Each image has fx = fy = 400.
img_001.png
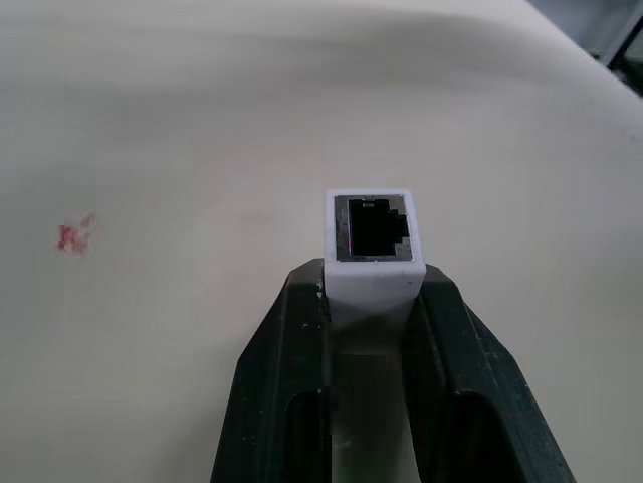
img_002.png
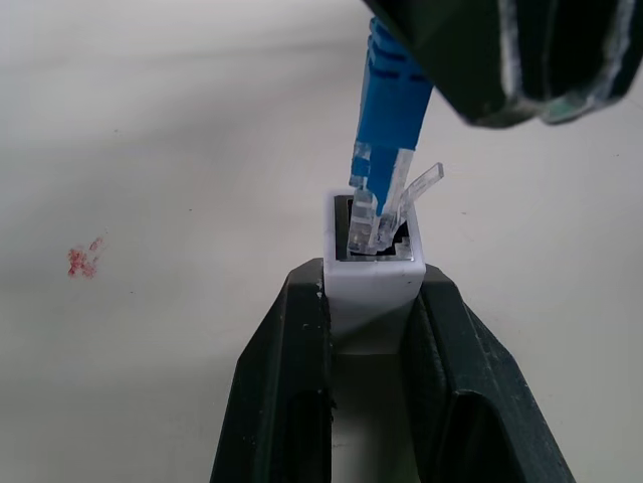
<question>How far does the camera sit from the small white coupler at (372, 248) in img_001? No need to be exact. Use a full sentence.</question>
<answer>As far as I can tell, the small white coupler at (372, 248) in img_001 is 3 in from the camera.</answer>
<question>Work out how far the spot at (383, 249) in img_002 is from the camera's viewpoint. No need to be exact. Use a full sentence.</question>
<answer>The estimated depth of the spot at (383, 249) in img_002 from the camera is 3 in.</answer>
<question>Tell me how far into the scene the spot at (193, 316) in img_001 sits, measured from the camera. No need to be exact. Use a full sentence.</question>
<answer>The z-distance from the camera to the spot at (193, 316) in img_001 is 4 in.</answer>
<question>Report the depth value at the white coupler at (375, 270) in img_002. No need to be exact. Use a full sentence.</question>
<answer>The camera sees the white coupler at (375, 270) in img_002 at a depth of 3 in.</answer>
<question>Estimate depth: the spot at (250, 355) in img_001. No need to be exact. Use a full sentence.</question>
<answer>From the lens, the spot at (250, 355) in img_001 is about 3 in away.</answer>
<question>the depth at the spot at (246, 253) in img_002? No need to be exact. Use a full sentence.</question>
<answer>The spot at (246, 253) in img_002 sits 4 in from the camera.</answer>
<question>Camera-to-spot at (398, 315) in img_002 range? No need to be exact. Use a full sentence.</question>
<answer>The photo places the spot at (398, 315) in img_002 at a depth of 3 in.</answer>
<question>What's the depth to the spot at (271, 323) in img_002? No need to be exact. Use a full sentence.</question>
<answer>In camera coordinates, the spot at (271, 323) in img_002 has a depth of 3 in.</answer>
